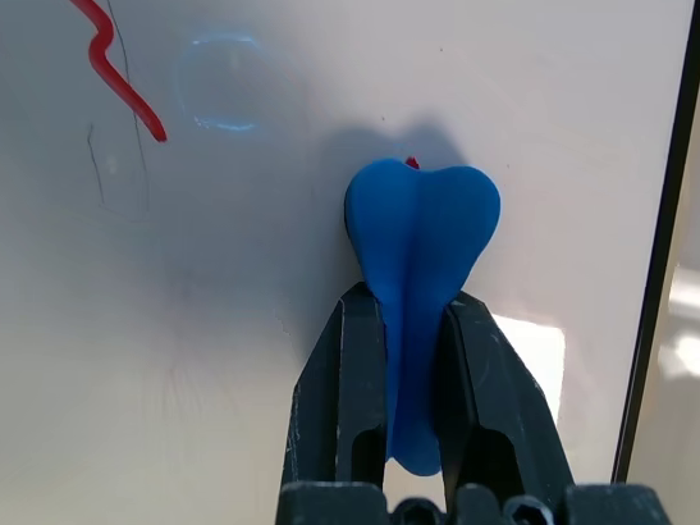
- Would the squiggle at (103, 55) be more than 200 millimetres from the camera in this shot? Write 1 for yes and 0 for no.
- 0
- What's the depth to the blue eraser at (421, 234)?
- Approximately 113 millimetres
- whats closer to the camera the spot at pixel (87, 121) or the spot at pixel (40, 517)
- The spot at pixel (87, 121)
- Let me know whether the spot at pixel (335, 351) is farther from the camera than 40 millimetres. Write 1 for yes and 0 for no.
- 1
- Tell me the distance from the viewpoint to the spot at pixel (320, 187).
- Approximately 133 millimetres
